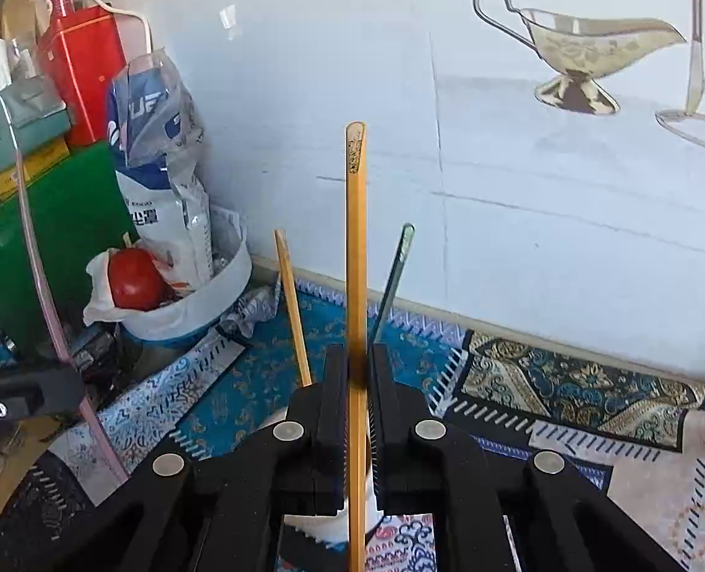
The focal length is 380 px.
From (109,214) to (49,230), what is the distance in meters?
0.093

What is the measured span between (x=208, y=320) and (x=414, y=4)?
35.7 centimetres

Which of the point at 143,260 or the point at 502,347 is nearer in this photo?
the point at 502,347

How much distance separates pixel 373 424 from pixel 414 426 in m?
0.010

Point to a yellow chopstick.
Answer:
[355, 249]

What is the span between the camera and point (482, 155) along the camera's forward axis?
0.254m

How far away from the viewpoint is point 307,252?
44.0 cm

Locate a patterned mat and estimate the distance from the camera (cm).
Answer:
(578, 404), 30.9 cm

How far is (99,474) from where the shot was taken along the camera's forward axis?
0.317 m

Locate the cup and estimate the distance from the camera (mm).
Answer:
(325, 528), 264 mm

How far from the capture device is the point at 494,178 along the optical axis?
25.9 centimetres

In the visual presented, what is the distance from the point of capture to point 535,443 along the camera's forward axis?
0.292 m

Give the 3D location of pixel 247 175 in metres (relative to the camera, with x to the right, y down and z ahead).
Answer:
(-0.121, -0.125, 0.412)

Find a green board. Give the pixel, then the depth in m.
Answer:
(52, 237), 0.378 m

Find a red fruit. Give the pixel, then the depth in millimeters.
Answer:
[136,280], 372 millimeters

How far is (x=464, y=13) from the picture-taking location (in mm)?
190

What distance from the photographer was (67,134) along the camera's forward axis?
0.411 metres

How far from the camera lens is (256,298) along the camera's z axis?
439 mm

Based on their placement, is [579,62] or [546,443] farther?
[546,443]

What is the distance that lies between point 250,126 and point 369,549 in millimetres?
407

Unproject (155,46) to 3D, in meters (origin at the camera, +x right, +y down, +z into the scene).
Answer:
(-0.239, -0.285, 0.348)

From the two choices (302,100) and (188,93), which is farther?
(188,93)

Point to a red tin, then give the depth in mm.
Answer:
(83, 64), 344 mm
